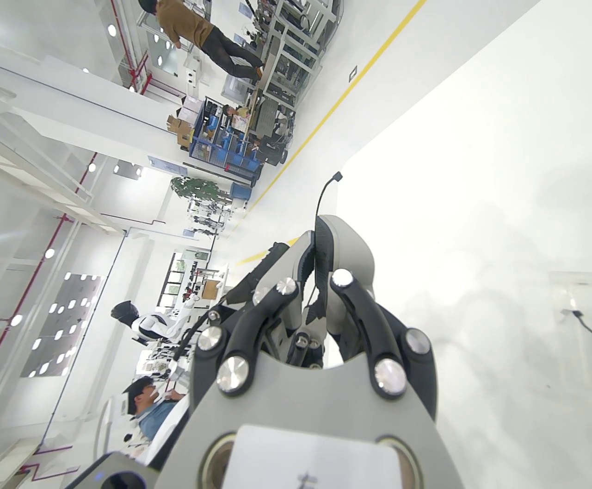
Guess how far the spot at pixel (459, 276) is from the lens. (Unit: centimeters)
24.0
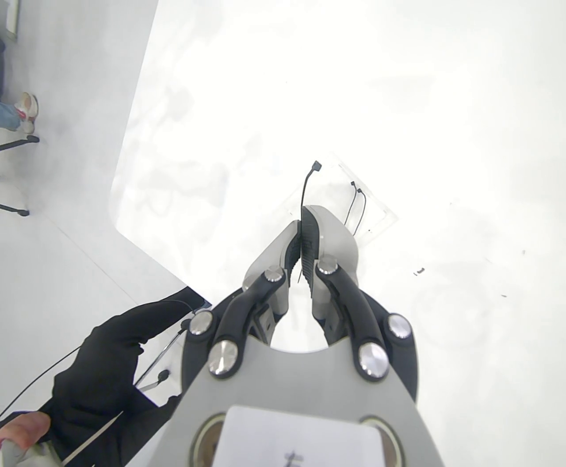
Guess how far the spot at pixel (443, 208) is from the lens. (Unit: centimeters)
20.3
